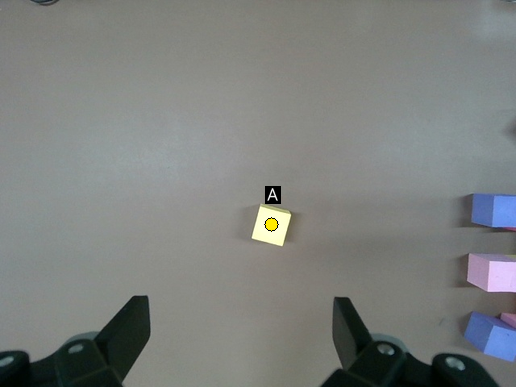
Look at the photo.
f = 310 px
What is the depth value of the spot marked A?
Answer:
583 mm
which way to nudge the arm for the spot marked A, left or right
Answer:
right
